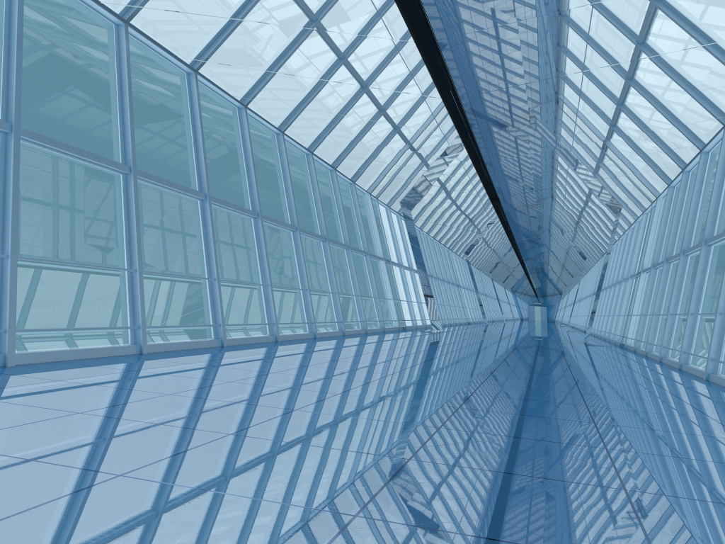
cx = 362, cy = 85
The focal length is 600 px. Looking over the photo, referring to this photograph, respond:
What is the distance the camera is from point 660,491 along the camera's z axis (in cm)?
276

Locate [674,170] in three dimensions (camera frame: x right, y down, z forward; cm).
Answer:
(791, 216, 1521)

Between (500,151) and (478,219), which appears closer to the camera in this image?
(500,151)

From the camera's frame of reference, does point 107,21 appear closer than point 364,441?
No

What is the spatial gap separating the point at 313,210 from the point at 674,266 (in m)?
18.5

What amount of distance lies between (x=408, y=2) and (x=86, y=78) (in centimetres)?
4698

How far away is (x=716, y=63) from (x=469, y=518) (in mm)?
8063

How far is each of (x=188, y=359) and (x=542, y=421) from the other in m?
4.20

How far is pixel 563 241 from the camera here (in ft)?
88.0

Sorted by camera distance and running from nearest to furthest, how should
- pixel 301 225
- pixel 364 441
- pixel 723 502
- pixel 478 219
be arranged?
pixel 723 502
pixel 364 441
pixel 478 219
pixel 301 225

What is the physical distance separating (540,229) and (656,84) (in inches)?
576

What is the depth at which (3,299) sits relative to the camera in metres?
5.59

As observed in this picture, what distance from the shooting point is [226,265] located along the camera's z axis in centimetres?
3402

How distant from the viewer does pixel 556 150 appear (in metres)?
11.9

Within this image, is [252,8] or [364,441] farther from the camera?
[252,8]

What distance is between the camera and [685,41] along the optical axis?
7.67 metres

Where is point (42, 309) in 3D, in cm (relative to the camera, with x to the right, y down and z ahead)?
(-2173, 1519, 4065)

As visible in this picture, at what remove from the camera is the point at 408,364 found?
26.6 feet

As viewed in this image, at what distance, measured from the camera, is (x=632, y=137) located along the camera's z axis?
11695 mm

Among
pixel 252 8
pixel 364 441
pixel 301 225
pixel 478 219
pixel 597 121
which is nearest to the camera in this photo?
pixel 364 441

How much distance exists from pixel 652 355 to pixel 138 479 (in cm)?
1410

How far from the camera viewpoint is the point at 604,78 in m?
8.53

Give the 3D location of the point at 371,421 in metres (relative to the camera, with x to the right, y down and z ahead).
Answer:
(0.06, 2.23, 3.97)
